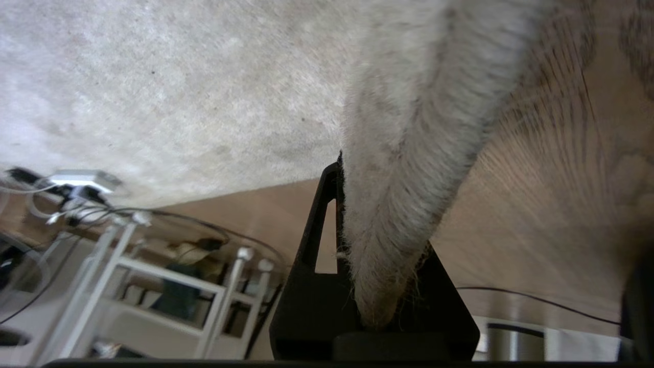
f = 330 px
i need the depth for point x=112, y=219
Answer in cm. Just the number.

113.3

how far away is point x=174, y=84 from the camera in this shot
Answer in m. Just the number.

0.366

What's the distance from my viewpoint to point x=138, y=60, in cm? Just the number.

34.2

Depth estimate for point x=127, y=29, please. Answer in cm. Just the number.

30.3

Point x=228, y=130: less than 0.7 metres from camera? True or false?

true

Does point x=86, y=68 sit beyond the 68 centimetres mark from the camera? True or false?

false

